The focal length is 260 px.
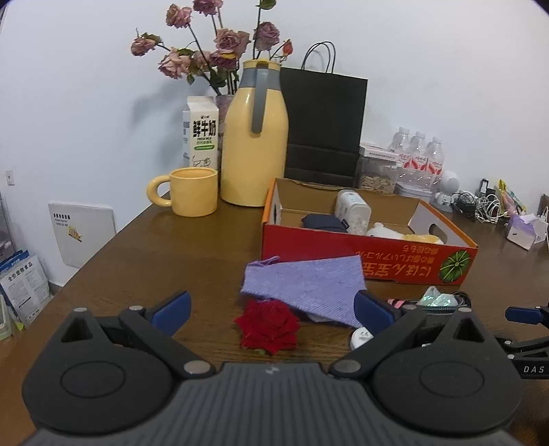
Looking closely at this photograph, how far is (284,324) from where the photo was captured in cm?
21.2

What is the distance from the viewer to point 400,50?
0.570m

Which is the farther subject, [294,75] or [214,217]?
[294,75]

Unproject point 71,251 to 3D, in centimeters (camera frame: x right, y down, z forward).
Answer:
(-95.3, 10.5, 92.8)

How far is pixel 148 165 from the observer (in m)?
0.769

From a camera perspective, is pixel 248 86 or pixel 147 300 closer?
pixel 147 300

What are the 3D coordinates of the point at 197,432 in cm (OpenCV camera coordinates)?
(-1.5, 4.0, 3.7)

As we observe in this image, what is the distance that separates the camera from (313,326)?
0.250 m

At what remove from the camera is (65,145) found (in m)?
0.734

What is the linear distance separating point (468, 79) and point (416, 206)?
587 mm

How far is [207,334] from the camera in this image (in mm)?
228

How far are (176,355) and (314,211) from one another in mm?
478

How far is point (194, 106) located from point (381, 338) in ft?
1.984

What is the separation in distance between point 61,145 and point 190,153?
711 millimetres

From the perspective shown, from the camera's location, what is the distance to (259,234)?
0.429 metres

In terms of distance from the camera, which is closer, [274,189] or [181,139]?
[274,189]

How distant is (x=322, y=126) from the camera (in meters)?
0.597

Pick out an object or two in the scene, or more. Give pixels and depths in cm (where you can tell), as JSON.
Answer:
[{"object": "plush toy", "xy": [395, 235]}, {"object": "red rose", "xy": [269, 326], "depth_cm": 21.4}, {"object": "yellow mug", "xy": [192, 196], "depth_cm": 45.0}, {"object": "yellow jug", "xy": [254, 137], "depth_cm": 47.2}, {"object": "purple cloth", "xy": [305, 285], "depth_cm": 27.9}, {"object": "black paper bag", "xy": [323, 127], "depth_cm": 59.8}]
